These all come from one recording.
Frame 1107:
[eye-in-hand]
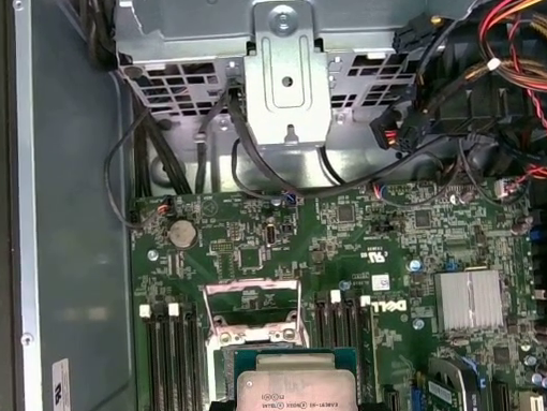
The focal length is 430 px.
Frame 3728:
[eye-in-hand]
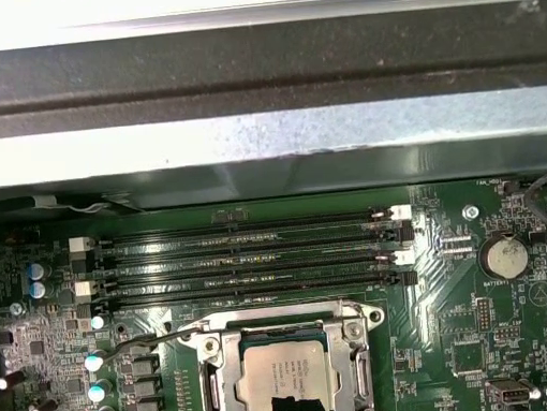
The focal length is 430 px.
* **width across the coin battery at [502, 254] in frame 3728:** 23 millimeters
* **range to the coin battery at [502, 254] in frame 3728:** 204 millimeters
